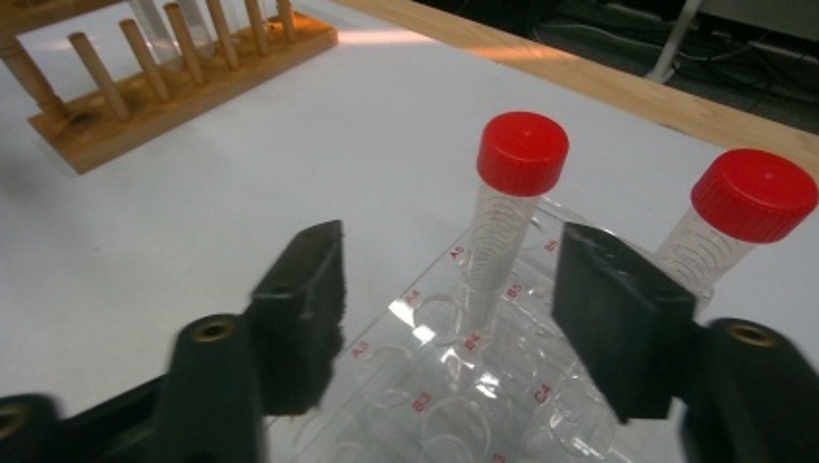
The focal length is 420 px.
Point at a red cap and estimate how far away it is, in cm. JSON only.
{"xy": [524, 143], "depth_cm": 9.8}
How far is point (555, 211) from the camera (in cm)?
25.3
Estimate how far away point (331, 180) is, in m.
0.274
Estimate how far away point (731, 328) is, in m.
0.064
